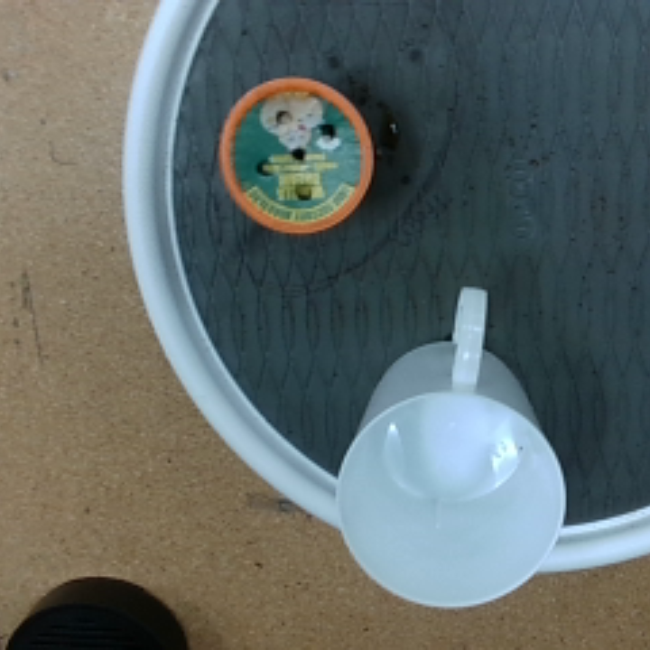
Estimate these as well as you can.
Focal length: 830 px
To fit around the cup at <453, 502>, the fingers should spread 2.7 inches.
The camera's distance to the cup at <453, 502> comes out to 13.0 inches.
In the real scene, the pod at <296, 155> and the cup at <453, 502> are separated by 5.9 inches, point to point.
